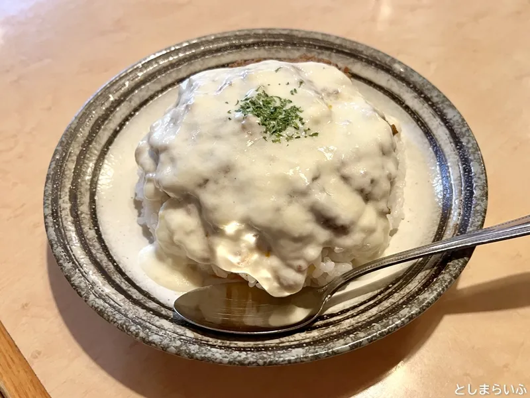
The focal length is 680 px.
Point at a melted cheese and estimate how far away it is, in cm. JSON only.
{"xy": [269, 178], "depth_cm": 31.8}
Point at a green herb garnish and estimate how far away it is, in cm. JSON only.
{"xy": [275, 115], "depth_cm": 33.4}
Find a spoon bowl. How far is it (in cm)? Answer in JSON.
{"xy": [248, 309], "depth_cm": 32.0}
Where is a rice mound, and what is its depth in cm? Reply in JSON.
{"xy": [328, 255], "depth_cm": 33.9}
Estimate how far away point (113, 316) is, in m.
0.303
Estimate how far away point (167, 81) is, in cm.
40.3
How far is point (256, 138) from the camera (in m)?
0.327
